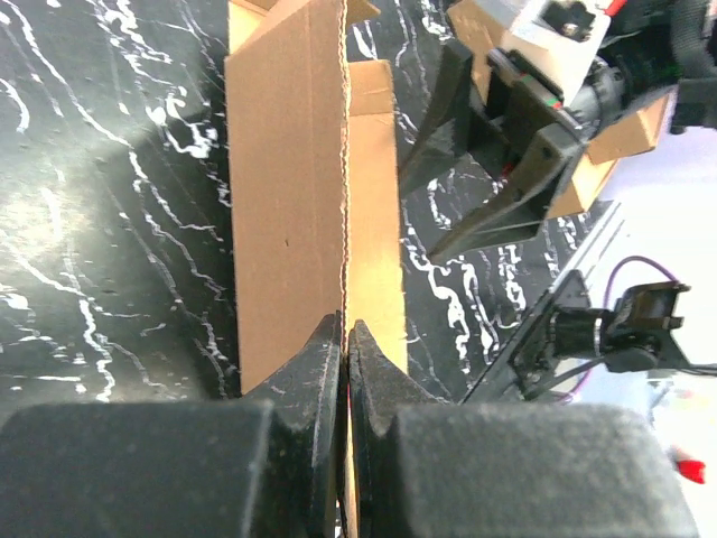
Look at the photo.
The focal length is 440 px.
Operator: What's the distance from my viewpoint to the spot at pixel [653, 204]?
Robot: 26 in
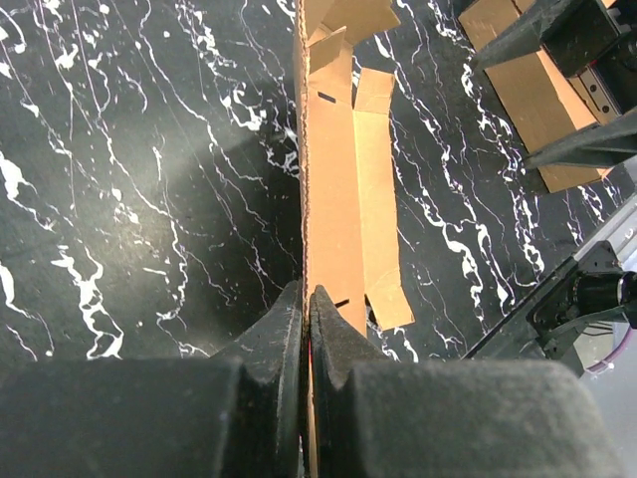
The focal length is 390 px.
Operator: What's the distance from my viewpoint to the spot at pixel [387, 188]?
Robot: 16 in
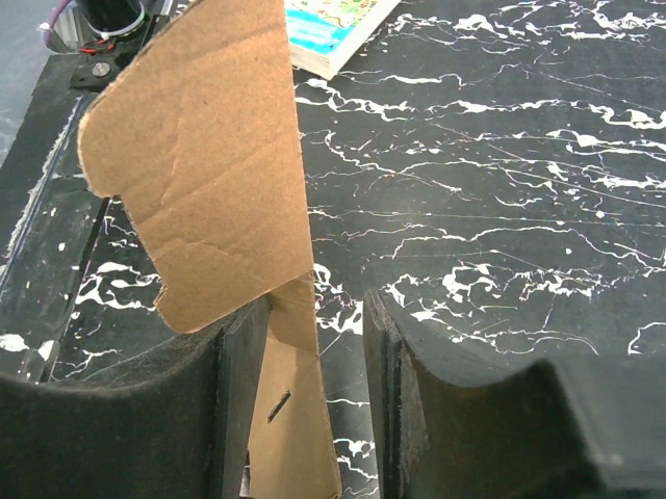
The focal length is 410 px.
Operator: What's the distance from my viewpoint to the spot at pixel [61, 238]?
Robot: 15 in
